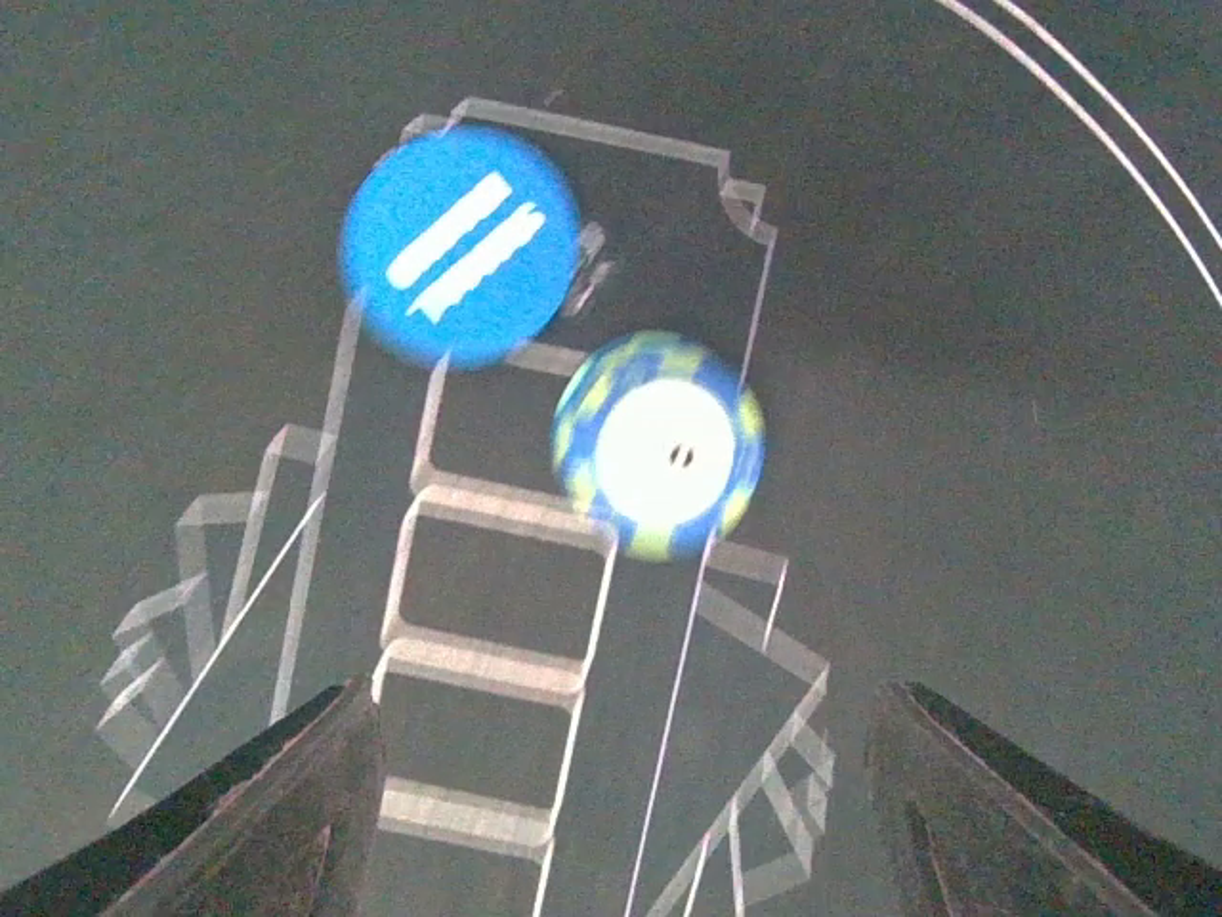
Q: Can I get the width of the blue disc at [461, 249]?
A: approx. 0.051 meters
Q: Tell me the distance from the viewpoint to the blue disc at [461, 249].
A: approx. 0.159 meters
